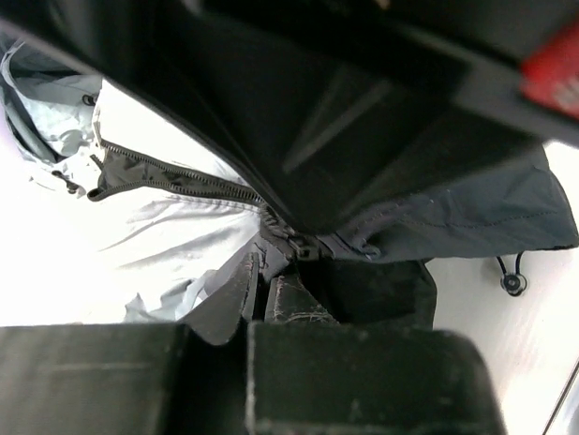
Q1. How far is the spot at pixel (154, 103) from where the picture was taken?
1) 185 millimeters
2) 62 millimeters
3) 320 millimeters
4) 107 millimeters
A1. 2

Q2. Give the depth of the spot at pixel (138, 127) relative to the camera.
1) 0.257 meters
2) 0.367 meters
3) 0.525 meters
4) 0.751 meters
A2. 2

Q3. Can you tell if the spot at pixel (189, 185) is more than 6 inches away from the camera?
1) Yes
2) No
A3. 1

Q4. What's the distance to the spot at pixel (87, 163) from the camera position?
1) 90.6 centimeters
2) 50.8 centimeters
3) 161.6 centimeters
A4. 2

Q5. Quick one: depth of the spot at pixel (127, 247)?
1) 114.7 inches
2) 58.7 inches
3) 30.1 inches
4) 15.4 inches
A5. 4

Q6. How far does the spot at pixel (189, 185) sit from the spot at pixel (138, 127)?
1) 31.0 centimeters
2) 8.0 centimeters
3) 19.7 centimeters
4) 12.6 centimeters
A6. 2

